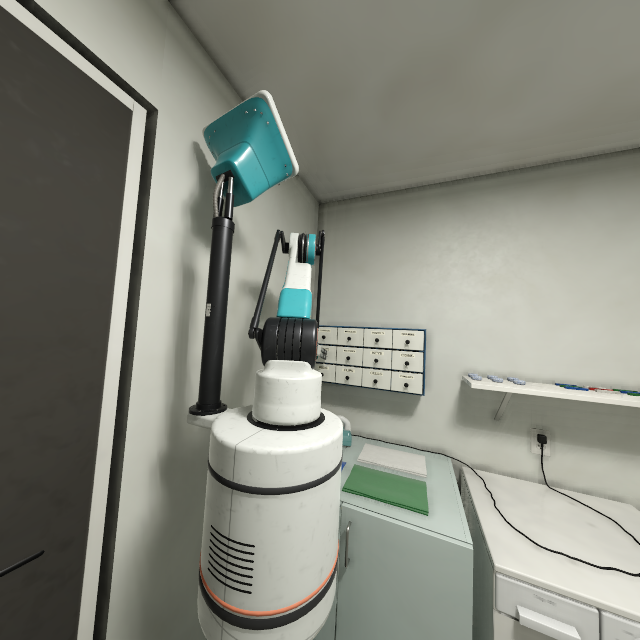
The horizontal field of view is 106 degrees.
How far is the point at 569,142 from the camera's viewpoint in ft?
3.47

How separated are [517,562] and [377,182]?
1.68 meters

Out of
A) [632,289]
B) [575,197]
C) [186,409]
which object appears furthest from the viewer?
[575,197]

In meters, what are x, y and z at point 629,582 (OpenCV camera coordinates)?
(0.832, 0.706, 0.643)

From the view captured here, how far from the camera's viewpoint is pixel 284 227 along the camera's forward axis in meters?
1.26

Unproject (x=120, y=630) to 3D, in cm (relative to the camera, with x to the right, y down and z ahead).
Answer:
(-49.8, 77.5, 59.7)

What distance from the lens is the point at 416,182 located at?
1382mm

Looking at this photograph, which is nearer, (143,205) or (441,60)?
(143,205)

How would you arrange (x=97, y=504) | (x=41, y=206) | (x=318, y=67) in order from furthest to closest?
(x=318, y=67) → (x=97, y=504) → (x=41, y=206)

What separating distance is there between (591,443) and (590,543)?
46.8 cm

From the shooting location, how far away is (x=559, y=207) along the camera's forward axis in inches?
45.50

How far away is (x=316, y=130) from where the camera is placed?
1065mm

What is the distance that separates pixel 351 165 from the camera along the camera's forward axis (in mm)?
1272

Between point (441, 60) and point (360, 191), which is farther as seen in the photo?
point (360, 191)

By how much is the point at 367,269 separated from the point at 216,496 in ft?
4.36

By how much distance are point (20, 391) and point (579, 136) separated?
198.6 centimetres

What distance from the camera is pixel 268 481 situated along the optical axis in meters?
0.40

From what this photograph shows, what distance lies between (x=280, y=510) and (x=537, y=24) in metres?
1.37

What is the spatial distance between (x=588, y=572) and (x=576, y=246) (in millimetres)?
1229

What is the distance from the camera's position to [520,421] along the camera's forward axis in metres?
1.15

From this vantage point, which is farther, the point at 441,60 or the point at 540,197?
the point at 540,197

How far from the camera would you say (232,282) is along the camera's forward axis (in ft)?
3.02

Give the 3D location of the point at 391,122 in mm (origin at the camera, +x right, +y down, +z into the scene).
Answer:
(301, -831, 1006)
